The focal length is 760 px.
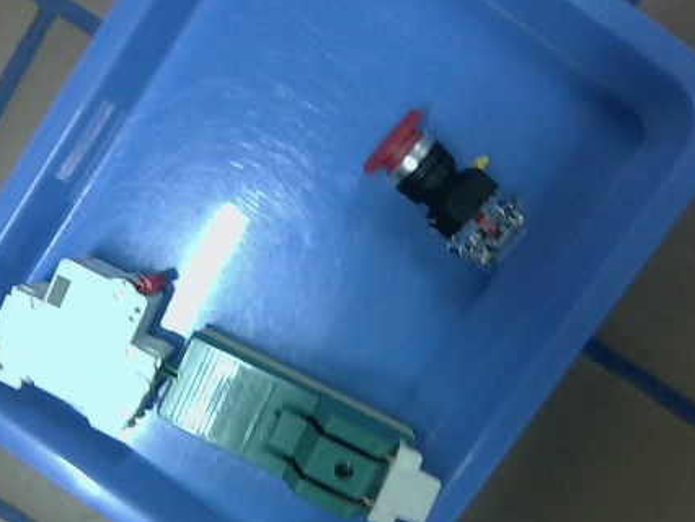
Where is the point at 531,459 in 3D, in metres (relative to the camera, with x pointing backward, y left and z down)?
(-0.394, -0.095, 0.103)

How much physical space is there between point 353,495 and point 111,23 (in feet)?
0.80

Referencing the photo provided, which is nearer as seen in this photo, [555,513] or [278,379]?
[278,379]

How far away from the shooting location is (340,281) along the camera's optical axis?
385 millimetres

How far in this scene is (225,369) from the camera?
1.162 feet

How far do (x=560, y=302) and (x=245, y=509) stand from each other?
0.19 metres

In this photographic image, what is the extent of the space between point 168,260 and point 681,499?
0.29 m

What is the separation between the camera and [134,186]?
37.8 cm

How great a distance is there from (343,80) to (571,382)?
0.19 m

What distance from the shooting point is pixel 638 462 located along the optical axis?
0.40 meters

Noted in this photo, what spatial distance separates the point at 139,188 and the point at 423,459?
199mm

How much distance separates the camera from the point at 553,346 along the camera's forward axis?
1.204 ft

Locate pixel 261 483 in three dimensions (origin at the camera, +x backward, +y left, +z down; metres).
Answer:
(-0.388, 0.045, 0.117)

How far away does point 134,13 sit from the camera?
0.35m

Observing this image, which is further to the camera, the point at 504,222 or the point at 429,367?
the point at 429,367

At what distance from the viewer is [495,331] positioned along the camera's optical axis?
1.276 ft

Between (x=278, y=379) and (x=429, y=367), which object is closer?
(x=278, y=379)

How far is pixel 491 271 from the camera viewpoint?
387 millimetres

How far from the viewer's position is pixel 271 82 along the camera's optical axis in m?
0.38

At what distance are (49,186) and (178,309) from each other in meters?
0.09

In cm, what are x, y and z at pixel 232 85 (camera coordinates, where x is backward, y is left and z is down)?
(-37.8, 5.7, -8.7)
